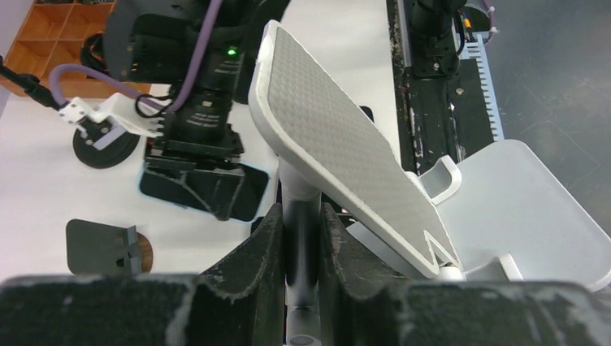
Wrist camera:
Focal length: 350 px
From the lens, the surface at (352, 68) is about 578 millimeters away.
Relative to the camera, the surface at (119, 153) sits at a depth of 560 millimeters.
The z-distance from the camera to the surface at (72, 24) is 643 millimeters.
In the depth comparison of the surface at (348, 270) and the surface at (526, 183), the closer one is the surface at (348, 270).
